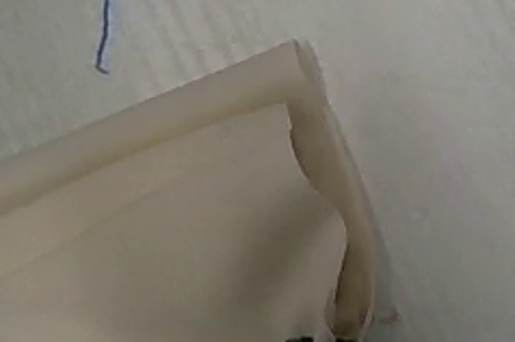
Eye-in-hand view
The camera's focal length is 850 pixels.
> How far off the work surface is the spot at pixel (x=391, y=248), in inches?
0.0 inches.
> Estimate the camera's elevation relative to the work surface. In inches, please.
5.9 inches.
